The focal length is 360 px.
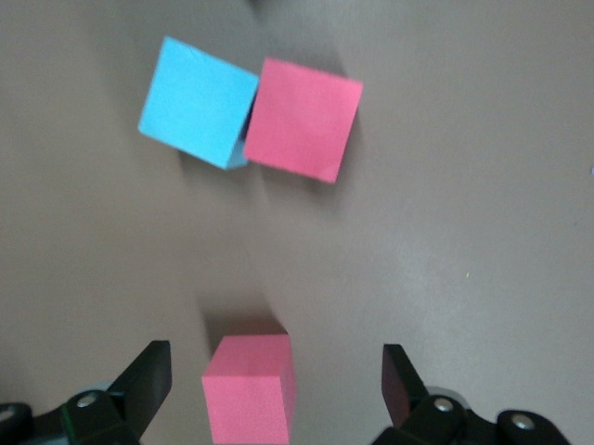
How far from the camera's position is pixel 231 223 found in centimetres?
29.5

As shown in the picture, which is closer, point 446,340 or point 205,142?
point 205,142

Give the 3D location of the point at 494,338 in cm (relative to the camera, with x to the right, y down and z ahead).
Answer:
(16.1, 9.4, 29.7)

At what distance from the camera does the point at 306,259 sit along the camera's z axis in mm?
296

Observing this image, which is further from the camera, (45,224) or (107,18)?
(45,224)

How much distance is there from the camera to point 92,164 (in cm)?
29.4

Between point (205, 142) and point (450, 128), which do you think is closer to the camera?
point (205, 142)

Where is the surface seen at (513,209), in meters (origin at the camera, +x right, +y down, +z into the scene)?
(0.162, -0.013, 0.271)

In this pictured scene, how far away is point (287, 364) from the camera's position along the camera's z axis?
0.955ft

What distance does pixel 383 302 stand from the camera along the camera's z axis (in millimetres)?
298

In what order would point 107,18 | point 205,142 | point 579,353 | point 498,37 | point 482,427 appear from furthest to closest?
point 579,353 > point 107,18 > point 498,37 > point 205,142 > point 482,427

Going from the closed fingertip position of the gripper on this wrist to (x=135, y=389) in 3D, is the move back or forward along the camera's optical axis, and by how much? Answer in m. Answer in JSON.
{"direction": "back", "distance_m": 0.045}

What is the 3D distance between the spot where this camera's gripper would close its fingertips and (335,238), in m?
0.141

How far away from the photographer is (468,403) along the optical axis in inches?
12.31

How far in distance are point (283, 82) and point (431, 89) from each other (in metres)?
0.116

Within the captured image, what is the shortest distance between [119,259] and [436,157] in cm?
27.5

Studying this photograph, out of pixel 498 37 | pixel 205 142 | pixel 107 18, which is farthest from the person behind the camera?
pixel 107 18

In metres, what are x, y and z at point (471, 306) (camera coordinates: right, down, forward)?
(0.140, 0.065, 0.292)

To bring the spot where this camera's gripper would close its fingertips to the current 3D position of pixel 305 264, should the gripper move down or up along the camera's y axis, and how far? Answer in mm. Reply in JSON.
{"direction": "up", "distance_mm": 31}

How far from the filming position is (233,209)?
0.292 m

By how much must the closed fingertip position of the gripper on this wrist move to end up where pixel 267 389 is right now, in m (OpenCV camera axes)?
(-0.013, 0.056, 0.095)

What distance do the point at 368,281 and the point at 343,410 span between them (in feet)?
0.419

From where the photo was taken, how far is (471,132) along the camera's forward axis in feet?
0.856

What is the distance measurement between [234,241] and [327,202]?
8.3cm

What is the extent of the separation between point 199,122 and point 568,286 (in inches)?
11.84

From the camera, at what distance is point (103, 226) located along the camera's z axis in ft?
1.003

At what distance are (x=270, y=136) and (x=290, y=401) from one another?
21.3 centimetres
